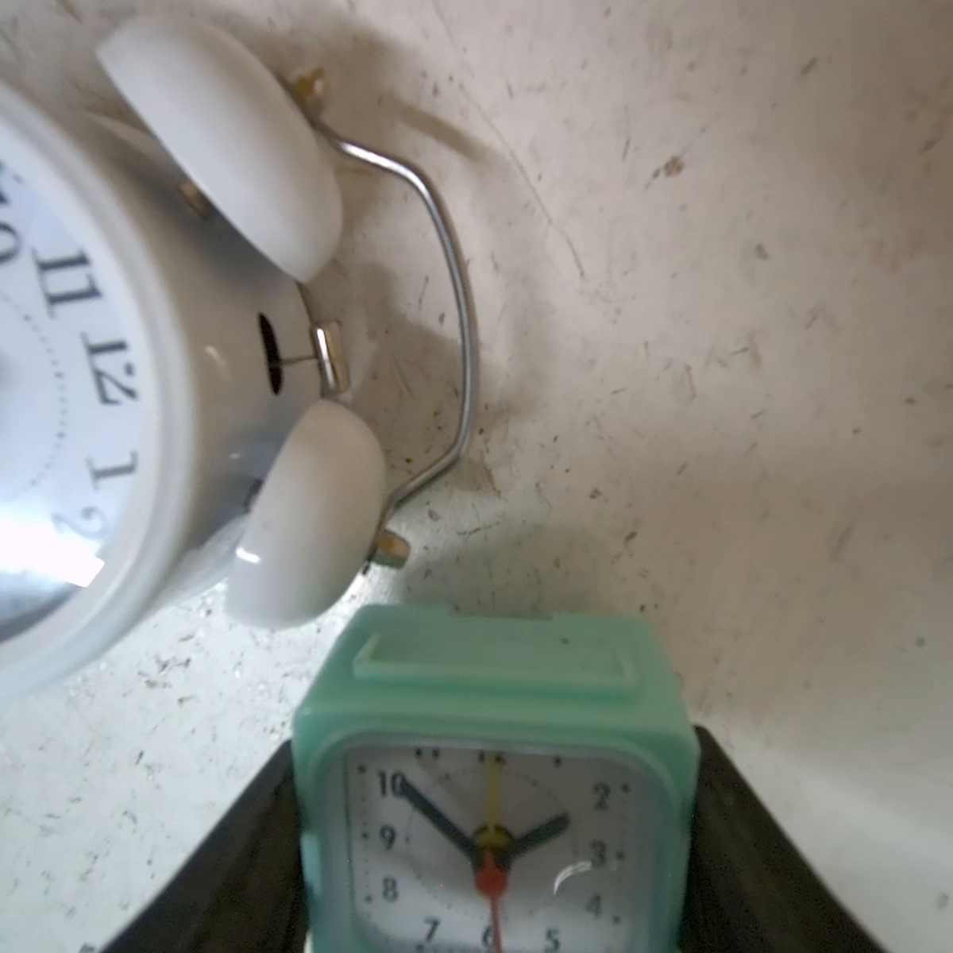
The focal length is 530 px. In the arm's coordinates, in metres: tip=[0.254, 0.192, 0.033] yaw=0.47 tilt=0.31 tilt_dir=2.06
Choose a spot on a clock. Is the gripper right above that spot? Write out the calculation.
Clock: pixel (33, 428)
Spot straight below the gripper: (486, 771)
Error right in the image ≈ -0.061 m
Error up in the image ≈ 0.058 m
Image right, in the arm's axes = (cos(yaw), sin(yaw)) = (cos(0.47), sin(0.47)) = (0.892, 0.453)
Image up, in the arm's axes = (-sin(yaw), cos(yaw)) = (-0.453, 0.892)
Move = error right × image right + error up × image up = -0.061 × (0.892, 0.453) + 0.058 × (-0.453, 0.892) = (-0.081, 0.024) m
Target = tip + move = (0.254, 0.192) + (-0.081, 0.024) = (0.173, 0.216) m
Length of the move = √((-0.081)² + 0.024²) = 0.084 m
Lined up (within 0.02 m)? 0.084 ≥ 0.02, so no
